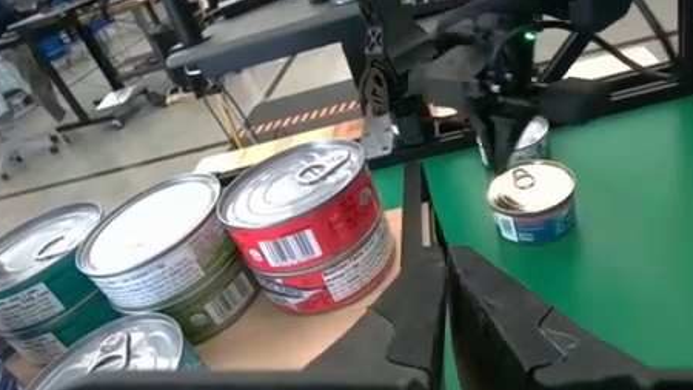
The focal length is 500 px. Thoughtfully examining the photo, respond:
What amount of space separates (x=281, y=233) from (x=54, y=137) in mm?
4659

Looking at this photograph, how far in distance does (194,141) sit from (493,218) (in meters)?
3.21

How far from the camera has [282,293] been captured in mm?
275

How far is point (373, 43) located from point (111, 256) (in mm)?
418

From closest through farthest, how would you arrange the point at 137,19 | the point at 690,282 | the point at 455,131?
the point at 690,282 < the point at 455,131 < the point at 137,19

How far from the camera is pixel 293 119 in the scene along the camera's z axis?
10.069 ft

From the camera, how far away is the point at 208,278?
0.28m

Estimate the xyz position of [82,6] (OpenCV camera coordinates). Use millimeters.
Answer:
(-2040, -1464, 4041)

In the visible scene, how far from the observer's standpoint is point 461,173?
1.975 feet

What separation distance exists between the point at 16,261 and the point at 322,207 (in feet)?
0.68

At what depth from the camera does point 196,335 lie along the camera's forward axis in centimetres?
29.0

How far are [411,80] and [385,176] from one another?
0.19 meters

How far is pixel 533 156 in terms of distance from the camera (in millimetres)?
558

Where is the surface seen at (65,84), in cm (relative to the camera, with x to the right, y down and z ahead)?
(-227.0, -90.6, 426.5)

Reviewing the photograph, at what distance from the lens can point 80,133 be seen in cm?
440.8

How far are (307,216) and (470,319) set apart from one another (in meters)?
0.17

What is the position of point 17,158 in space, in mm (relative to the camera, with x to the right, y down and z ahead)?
(-2657, -305, 4324)

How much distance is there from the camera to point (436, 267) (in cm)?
9.0

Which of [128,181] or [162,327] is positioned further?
[128,181]

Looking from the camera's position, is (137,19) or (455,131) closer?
(455,131)

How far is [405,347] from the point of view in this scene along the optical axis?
0.06 m

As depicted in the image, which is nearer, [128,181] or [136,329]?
[136,329]

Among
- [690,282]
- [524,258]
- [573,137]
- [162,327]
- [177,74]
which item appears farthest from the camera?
[177,74]
